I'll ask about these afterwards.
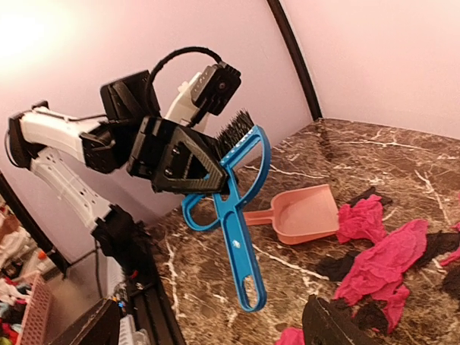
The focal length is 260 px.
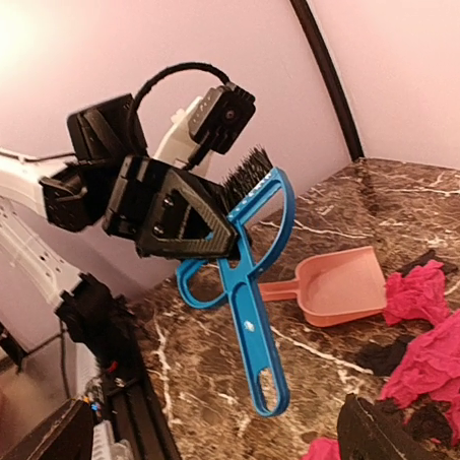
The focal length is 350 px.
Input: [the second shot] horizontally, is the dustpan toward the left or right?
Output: right
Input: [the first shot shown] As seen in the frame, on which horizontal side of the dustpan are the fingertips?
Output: left
